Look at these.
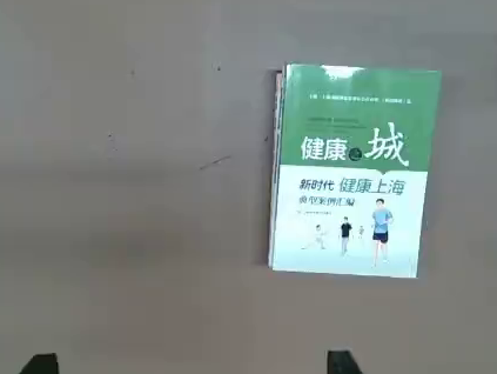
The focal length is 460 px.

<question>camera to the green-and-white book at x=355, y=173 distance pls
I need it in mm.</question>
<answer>533 millimetres</answer>
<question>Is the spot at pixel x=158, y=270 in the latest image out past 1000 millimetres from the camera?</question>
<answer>no</answer>
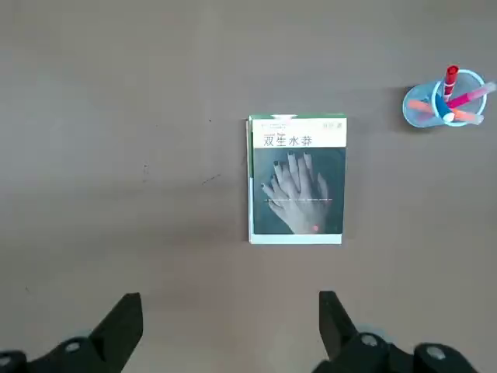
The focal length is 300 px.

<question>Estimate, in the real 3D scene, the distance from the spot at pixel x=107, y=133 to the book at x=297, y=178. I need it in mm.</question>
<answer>374 millimetres</answer>
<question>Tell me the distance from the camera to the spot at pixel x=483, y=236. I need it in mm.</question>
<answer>614 millimetres</answer>
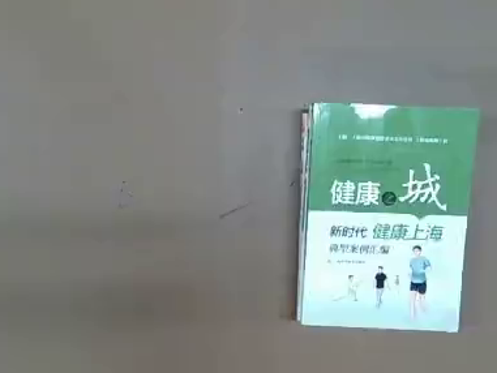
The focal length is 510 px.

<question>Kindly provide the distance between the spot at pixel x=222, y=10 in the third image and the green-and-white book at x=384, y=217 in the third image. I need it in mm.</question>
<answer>286 millimetres</answer>
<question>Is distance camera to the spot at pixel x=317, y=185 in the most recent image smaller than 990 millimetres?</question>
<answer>yes</answer>
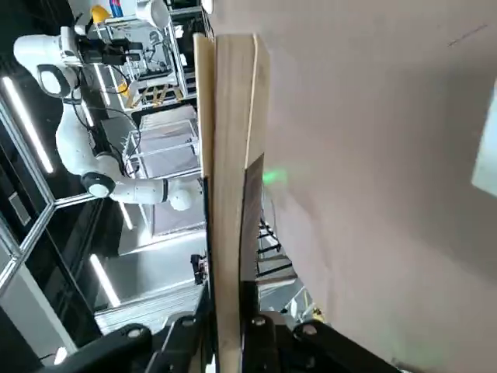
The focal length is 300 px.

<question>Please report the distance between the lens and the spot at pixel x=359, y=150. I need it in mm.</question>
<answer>522 millimetres</answer>
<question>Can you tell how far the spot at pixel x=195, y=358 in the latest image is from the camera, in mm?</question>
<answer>98 millimetres</answer>
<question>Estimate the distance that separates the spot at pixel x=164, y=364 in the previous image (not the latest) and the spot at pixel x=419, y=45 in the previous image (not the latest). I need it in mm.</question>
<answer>468 millimetres</answer>
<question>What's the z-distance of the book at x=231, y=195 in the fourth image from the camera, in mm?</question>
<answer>114 millimetres</answer>
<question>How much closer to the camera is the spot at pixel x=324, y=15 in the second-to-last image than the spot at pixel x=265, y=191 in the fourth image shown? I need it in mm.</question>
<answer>710 millimetres</answer>
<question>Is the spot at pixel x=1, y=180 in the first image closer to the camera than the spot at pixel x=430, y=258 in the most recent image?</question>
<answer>no</answer>
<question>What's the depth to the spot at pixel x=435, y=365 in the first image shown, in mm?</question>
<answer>617 millimetres</answer>
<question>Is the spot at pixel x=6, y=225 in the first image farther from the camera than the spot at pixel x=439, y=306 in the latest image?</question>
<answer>yes</answer>
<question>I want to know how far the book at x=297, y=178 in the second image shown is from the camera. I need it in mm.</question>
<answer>546 millimetres</answer>
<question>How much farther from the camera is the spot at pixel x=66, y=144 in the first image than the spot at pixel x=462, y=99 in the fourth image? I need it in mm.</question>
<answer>234 millimetres</answer>
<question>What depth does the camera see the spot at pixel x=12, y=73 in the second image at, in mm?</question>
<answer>565 millimetres</answer>
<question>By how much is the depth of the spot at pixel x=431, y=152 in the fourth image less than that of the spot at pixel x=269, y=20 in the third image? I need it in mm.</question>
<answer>205 millimetres</answer>
